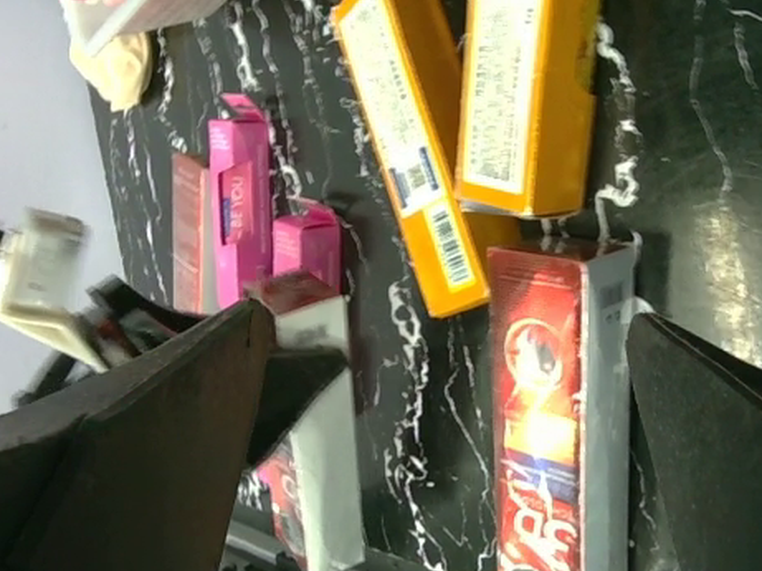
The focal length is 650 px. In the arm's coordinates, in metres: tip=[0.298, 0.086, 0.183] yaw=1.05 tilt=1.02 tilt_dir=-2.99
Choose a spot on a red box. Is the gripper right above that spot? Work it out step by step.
Red box: pixel (561, 313)
Where the gripper would land: (741, 243)
Error right in the picture: about -0.059 m
Error up in the picture: about -0.033 m
Picture right, in the arm's axes = (cos(yaw), sin(yaw)) = (cos(1.05), sin(1.05)) = (0.498, 0.867)
Picture up, in the arm's axes = (-sin(yaw), cos(yaw)) = (-0.867, 0.498)
Move = error right * picture right + error up * picture up = -0.059 * (0.498, 0.867) + (-0.033) * (-0.867, 0.498) = (-0.001, -0.068) m
Goal = tip + move = (0.298, 0.086) + (-0.001, -0.068) = (0.297, 0.018) m
Length of the move = sqrt((-0.001)^2 + (-0.068)^2) = 0.068 m
Lined up (within 0.02 m)? 0.068 >= 0.02, so no
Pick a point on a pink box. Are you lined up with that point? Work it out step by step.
Pink box: pixel (240, 156)
Where the gripper would land: (741, 243)
Error right in the picture: about -0.376 m
Error up in the picture: about 0.034 m
Picture right, in the arm's axes = (cos(yaw), sin(yaw)) = (cos(1.05), sin(1.05)) = (0.498, 0.867)
Picture up, in the arm's axes = (-sin(yaw), cos(yaw)) = (-0.867, 0.498)
Move = error right * picture right + error up * picture up = -0.376 * (0.498, 0.867) + 0.034 * (-0.867, 0.498) = (-0.217, -0.309) m
Goal = tip + move = (0.298, 0.086) + (-0.217, -0.309) = (0.081, -0.223) m
Length of the move = sqrt((-0.217)^2 + (-0.309)^2) = 0.378 m
Lined up (within 0.02 m)? 0.378 >= 0.02, so no
